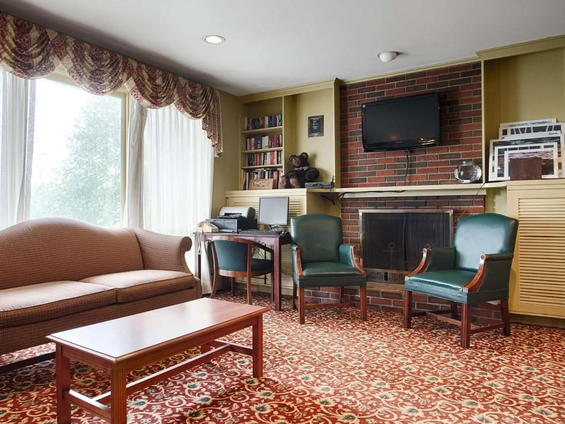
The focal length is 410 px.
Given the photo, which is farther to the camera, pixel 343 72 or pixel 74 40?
pixel 343 72

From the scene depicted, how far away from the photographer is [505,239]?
10.8ft

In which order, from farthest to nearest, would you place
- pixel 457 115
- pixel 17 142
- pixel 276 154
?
pixel 276 154 > pixel 457 115 > pixel 17 142

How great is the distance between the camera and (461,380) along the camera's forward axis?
240 cm

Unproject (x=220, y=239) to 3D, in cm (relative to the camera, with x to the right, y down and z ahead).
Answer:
(-62, 27, 402)

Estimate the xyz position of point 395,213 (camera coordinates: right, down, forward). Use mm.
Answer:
(1183, 12, 4386)

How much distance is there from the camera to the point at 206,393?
2143mm

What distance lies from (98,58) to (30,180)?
3.80 ft

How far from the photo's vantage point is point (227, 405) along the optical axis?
202cm

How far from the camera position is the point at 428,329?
11.3 feet

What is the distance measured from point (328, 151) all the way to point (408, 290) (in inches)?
75.2

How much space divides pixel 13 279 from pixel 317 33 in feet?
9.44

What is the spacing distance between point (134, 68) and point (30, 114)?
3.34 feet

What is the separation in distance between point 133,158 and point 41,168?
833mm

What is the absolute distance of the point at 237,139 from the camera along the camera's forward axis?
5.16 meters

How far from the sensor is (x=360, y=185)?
458 centimetres

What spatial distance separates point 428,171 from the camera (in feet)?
14.1

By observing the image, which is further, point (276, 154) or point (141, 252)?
point (276, 154)

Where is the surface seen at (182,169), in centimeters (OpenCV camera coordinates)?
(-108, -45, 433)

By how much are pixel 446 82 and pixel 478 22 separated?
1000mm

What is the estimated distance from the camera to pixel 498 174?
382cm

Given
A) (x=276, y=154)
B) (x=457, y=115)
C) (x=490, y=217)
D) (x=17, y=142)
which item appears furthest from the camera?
(x=276, y=154)

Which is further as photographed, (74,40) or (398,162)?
(398,162)
